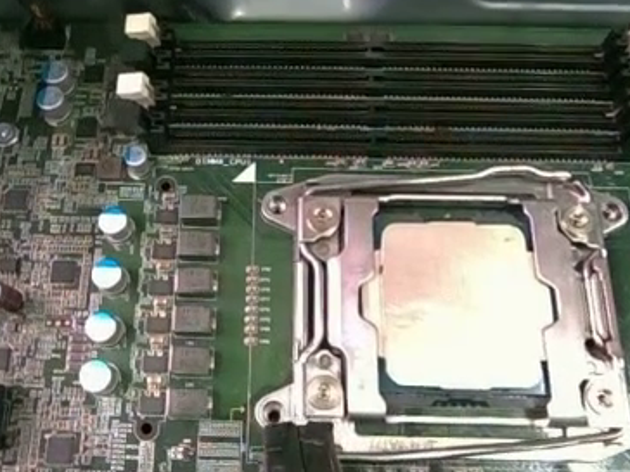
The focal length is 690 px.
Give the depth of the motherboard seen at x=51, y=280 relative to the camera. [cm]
18.4 cm.
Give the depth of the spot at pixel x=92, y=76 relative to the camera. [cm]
20.5 cm.
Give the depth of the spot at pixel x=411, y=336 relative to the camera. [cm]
18.0 cm.
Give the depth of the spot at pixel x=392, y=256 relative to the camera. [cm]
18.6 cm.
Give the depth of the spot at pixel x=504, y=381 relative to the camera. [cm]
17.8 cm.
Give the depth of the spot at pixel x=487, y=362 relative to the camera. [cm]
17.9 cm.
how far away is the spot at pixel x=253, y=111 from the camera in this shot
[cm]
20.1 cm.
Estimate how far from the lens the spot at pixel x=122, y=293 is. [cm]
18.5 cm.
